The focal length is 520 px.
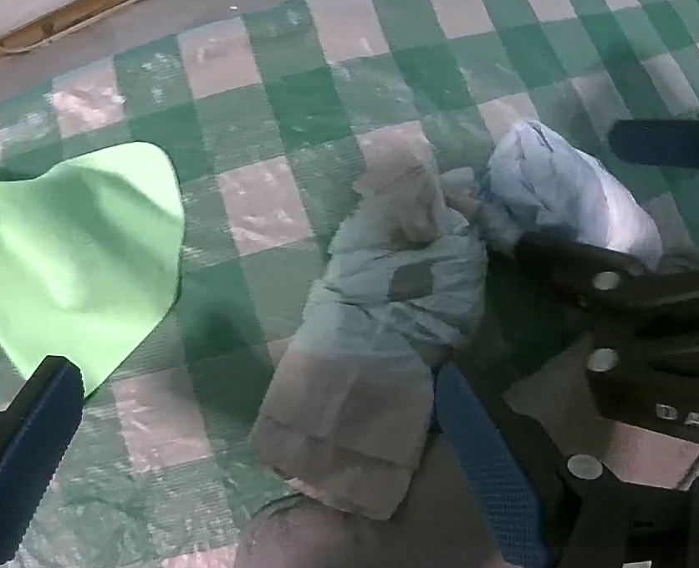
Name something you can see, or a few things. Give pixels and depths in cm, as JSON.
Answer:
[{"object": "light green cloth", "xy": [43, 269], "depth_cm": 15.3}]

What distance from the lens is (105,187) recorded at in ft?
0.550

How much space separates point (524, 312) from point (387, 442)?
88 millimetres

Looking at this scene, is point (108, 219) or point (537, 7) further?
point (537, 7)

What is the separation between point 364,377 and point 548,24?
0.204m

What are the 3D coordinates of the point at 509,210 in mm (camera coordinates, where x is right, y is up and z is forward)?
(57, 24, 175)

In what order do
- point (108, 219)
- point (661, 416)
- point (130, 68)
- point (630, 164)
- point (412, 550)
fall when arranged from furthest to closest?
point (630, 164), point (130, 68), point (108, 219), point (412, 550), point (661, 416)

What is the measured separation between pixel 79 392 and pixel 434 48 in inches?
7.92

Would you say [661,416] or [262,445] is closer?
[661,416]

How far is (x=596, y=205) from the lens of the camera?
0.165 metres

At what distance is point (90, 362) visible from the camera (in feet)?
0.557

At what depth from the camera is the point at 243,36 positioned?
0.648ft

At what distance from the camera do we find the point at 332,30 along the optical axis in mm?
205

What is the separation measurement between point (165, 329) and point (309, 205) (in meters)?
0.073

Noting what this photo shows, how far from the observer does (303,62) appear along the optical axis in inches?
8.01

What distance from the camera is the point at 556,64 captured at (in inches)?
8.91

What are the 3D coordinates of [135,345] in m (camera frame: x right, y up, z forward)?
(-0.078, -0.024, 0.177)

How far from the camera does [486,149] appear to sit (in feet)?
0.701
